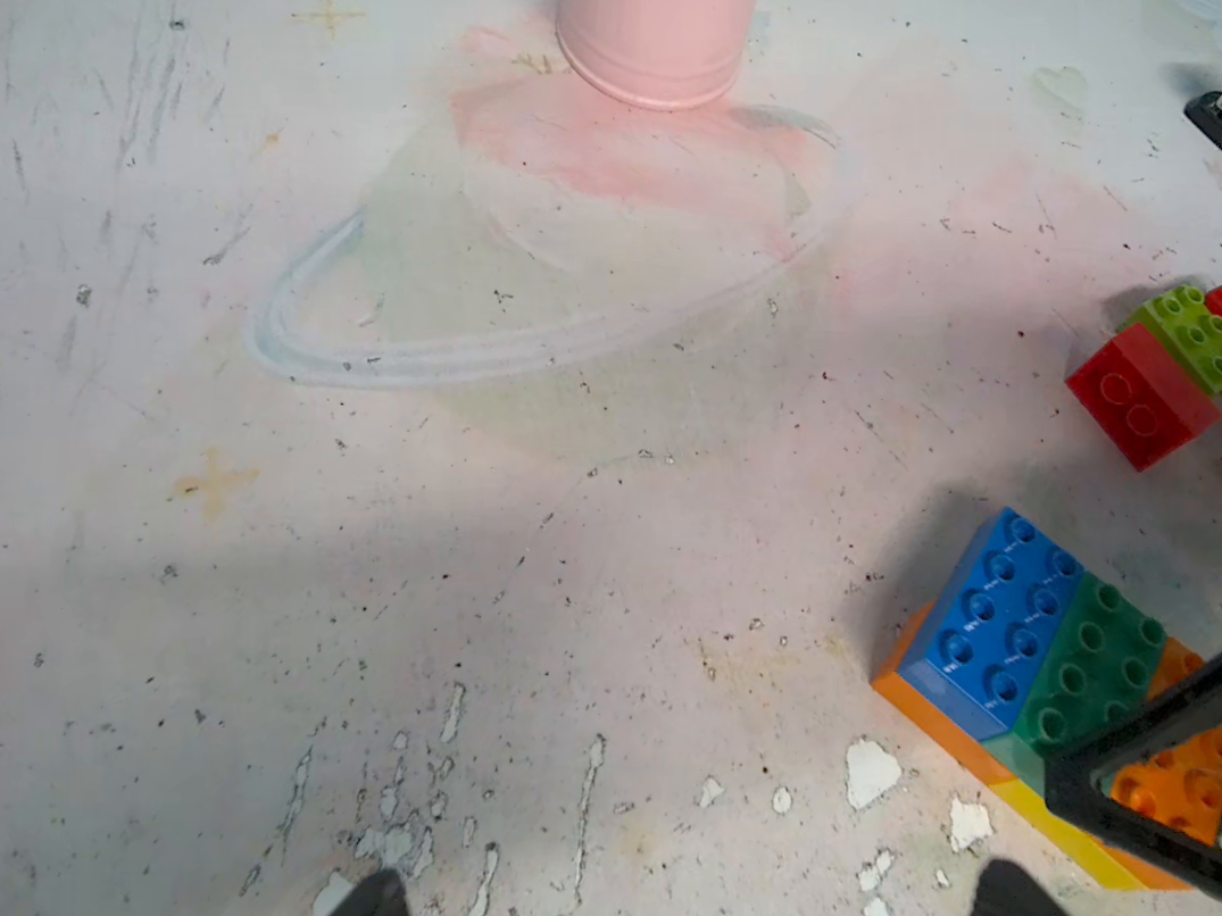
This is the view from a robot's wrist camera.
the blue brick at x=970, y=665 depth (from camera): 9.1 inches
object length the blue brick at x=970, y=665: 2.5 inches
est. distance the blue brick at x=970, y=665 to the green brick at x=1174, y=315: 8.1 inches
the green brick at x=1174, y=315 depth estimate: 13.4 inches
